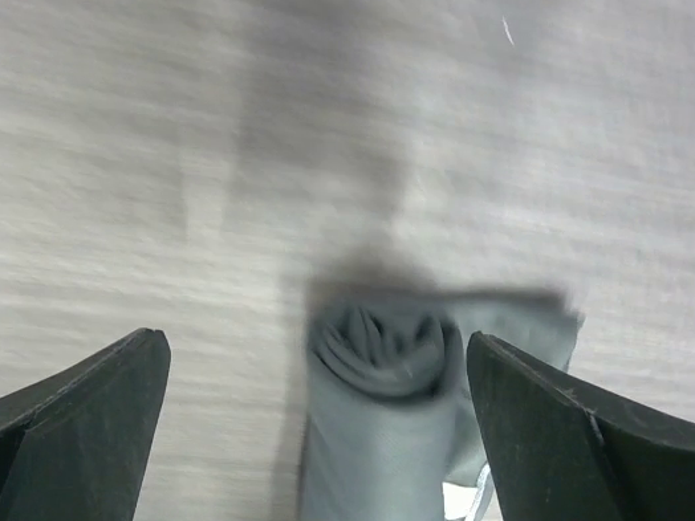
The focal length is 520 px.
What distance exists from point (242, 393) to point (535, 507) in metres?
0.142

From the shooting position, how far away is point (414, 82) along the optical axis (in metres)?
0.161

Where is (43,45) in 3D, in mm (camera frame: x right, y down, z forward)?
(-85, -60, 143)

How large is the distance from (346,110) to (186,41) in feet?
0.166

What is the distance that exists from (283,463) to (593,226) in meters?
0.172

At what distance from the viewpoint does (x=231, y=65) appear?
152 mm

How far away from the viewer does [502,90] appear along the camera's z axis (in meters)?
0.166

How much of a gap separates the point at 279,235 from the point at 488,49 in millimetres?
89

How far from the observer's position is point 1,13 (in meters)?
0.138

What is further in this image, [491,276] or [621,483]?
[491,276]

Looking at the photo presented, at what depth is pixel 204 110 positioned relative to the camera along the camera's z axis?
0.518ft

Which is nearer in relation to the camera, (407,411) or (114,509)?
(114,509)

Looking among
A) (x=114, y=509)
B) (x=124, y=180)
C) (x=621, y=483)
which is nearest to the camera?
(x=621, y=483)

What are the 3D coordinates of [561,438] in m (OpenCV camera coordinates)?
(0.038, 0.032, 0.093)

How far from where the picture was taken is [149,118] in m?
0.157

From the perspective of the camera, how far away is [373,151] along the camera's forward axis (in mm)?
171

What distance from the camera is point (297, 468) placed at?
0.249m

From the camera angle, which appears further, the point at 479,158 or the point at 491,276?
the point at 491,276

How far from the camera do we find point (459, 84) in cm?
16.3

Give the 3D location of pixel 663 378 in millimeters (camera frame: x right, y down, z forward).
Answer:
(149, 56, 247)

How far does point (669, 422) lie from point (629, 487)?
1.5 cm

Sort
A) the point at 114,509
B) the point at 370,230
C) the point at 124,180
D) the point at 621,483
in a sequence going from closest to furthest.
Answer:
the point at 621,483 < the point at 114,509 < the point at 124,180 < the point at 370,230

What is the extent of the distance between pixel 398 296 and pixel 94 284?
0.112m
